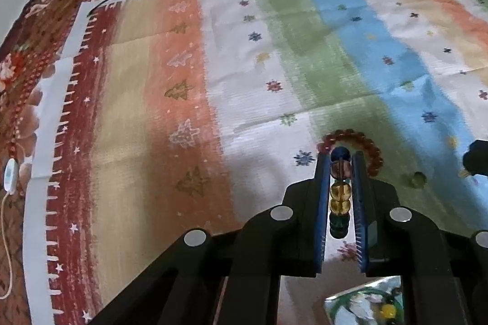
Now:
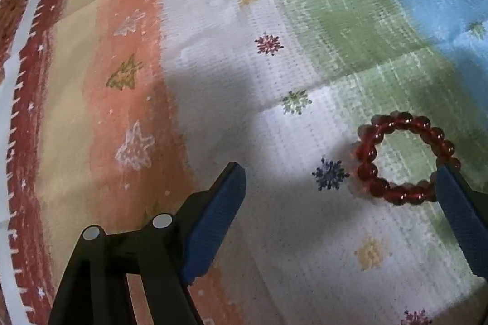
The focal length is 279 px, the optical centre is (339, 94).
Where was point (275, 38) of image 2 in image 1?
[278, 83]
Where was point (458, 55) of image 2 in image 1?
[392, 101]
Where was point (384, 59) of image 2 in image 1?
[341, 100]
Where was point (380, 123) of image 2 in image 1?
[335, 134]
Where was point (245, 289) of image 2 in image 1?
[247, 216]
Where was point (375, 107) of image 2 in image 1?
[333, 126]
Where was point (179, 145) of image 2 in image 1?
[216, 135]
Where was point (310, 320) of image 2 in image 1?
hidden
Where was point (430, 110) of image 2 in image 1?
[366, 131]
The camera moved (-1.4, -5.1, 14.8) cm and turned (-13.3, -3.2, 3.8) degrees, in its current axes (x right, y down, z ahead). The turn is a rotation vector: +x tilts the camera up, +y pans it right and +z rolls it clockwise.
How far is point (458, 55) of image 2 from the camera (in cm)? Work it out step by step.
Match in image 1: (392, 101)
Lens distortion: too large to triangulate
Depth by eye ≈ 23.9 cm
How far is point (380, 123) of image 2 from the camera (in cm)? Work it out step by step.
Match in image 1: (335, 134)
Lens distortion: small
Corrected for the turn = (335, 134) rotated by (13.3, 3.2, -3.8) degrees = (351, 69)
Shift in y = 69 − 123 = -54 px
Pixels from centre = 69 − 94 = -25 px
Depth = (focal length × move down − pixels from centre × move ahead) / shift = (279 × (-5.1) − (-25) × 14.8) / (-54) = (-1422.9 − (-370)) / (-54) = -1052.9 / (-54) = 19.5 cm
